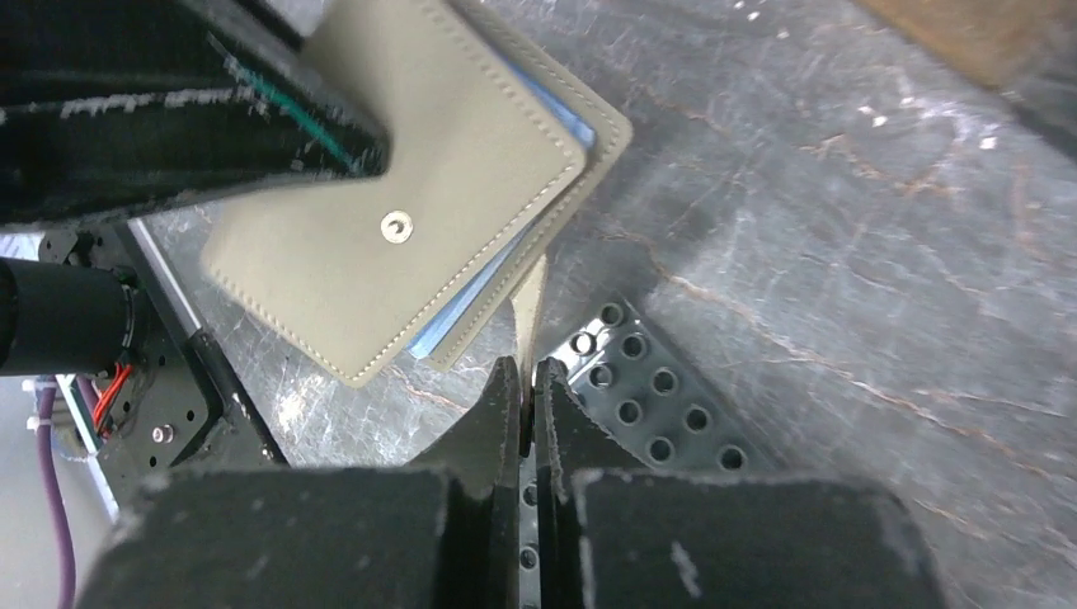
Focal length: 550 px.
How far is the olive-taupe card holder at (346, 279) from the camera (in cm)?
15.4
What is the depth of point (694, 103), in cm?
21.1
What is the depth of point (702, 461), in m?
0.18
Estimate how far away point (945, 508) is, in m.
0.17
